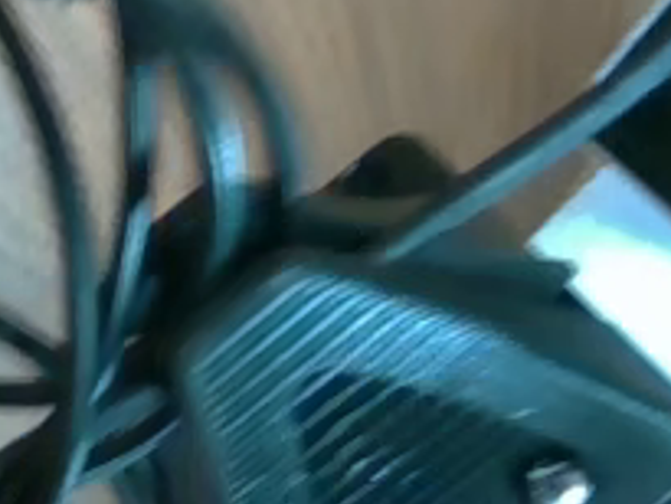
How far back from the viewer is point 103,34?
29.5cm

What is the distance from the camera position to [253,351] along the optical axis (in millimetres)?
99

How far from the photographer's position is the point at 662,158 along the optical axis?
0.557 feet

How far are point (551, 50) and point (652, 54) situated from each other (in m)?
0.567

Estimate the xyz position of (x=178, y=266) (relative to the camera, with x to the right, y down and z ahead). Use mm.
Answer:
(-15, 1, 98)

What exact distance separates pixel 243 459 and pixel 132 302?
20 millimetres

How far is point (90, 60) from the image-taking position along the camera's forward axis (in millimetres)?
296

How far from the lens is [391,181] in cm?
17.2

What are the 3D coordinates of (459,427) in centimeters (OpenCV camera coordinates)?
(1.3, 1.9, 12.1)

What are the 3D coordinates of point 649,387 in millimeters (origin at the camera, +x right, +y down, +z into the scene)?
(37, 16, 138)

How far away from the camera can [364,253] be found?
0.109 metres

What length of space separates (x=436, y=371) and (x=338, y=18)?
32.1 centimetres

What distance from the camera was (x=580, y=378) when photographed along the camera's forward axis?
0.127 meters

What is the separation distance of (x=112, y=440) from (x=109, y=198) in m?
0.242

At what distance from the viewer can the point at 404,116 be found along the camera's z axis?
1.766 ft

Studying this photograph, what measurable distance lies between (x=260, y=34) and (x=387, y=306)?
28.2 cm

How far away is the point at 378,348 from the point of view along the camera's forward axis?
10.7 cm
